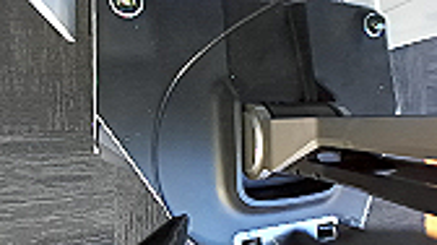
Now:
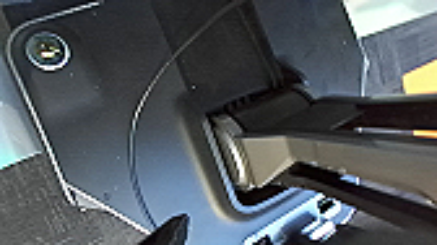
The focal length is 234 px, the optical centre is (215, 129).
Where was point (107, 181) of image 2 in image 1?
[132, 126]
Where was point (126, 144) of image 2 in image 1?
[159, 101]
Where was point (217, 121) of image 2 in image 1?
[249, 107]
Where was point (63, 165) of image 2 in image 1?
[101, 95]
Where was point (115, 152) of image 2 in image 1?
[148, 104]
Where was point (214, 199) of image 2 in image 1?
[222, 182]
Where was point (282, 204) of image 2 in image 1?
[283, 214]
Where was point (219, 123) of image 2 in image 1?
[251, 109]
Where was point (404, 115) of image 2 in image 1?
out of view
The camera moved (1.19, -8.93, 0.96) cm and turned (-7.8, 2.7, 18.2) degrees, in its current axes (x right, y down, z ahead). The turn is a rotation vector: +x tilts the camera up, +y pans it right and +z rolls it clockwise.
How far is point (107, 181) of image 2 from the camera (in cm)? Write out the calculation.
Same point in image 1: (132, 126)
Lens distortion: small
With the camera's turn undone = (132, 126) rotated by (7.8, -2.7, -18.2) degrees = (117, 123)
Disparity in y = 123 - 181 = -58 px
Pixels from centre = 123 - 129 = -6 px
Depth = (focal length * move down - pixels from centre * move ahead) / disparity = (234 * (-8.93) - (-6) * 0.96) / (-58) = (-2089.62 - (-5.76)) / (-58) = -2083.86 / (-58) = 35.9 cm
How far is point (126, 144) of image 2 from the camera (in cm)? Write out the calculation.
Same point in image 1: (159, 101)
Lens distortion: small
With the camera's turn undone = (159, 101) rotated by (7.8, -2.7, -18.2) degrees = (135, 89)
Disparity in y = 89 - 144 = -55 px
Pixels from centre = 89 - 129 = -40 px
Depth = (focal length * move down - pixels from centre * move ahead) / disparity = (234 * (-8.93) - (-40) * 0.96) / (-55) = (-2089.62 - (-38.4)) / (-55) = -2051.22 / (-55) = 37.3 cm
